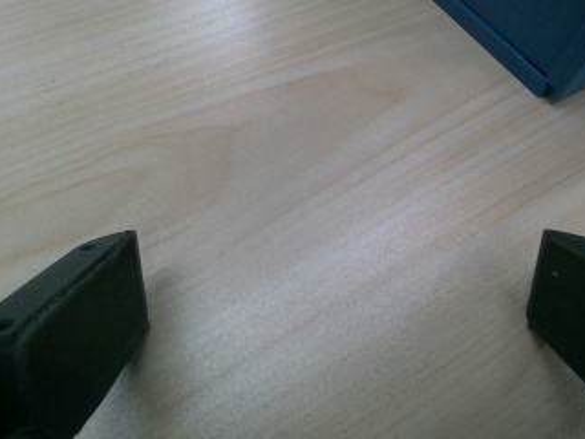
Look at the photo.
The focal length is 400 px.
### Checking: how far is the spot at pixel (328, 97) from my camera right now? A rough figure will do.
~13 cm

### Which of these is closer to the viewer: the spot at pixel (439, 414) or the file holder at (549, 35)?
the spot at pixel (439, 414)

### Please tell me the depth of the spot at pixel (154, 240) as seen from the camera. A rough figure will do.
~11 cm

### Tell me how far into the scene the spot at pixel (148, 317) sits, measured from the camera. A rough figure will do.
~10 cm

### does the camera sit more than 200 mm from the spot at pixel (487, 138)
nope

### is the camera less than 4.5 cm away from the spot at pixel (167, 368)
nope

